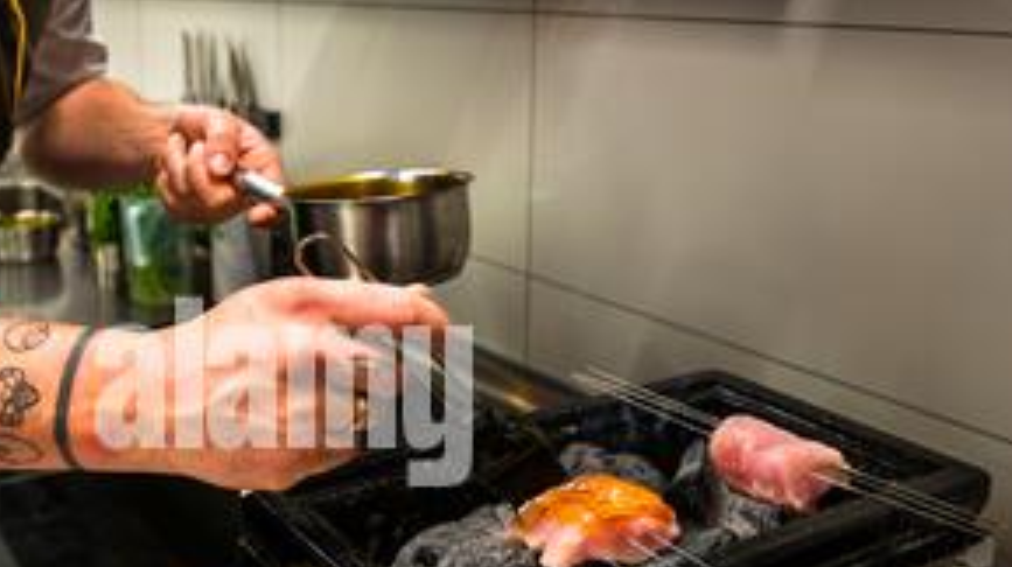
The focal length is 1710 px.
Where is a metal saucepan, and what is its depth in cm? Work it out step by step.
Position in the image: (376, 222)
Opposite edges: (236, 180), (467, 232)
Size in the image = √((467 − 236)² + (232 − 180)²) = 237 px
Actual size ≈ 17.9 cm
Depth = focal length × actual size / size in the image = 1710 × 17.9 / 237 = 129.2 cm
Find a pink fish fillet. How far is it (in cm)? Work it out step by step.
Position in the image: (597, 523)
Opposite edges: (513, 530), (677, 519)
Size in the image = √((677 − 513)² + (530 − 519)²) = 164 px
Actual size ≈ 10.0 cm
Depth = focal length × actual size / size in the image = 1710 × 10.0 / 164 = 104.3 cm
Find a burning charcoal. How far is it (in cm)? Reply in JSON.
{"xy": [470, 565], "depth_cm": 105.2}
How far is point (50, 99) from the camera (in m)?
1.651
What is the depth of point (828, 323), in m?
1.283
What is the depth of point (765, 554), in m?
0.994
